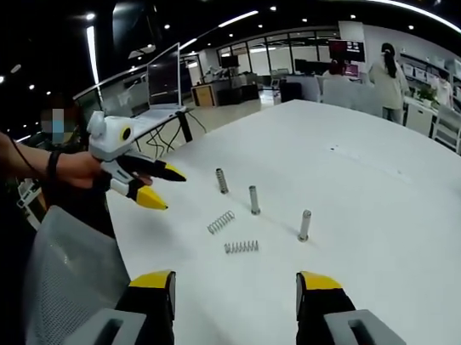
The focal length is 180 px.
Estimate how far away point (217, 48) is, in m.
4.506
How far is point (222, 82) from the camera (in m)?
4.325
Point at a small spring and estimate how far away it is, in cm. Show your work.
Location: (226, 217)
Edges: (209, 231), (232, 212)
Size in the image = sqrt((232 - 209)**2 + (231 - 212)**2) = 30 px
True size ~ 5.6 cm
Depth = focal length * true size / size in the image = 180 * 5.6 / 30 = 33.6 cm
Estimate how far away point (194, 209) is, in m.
0.370
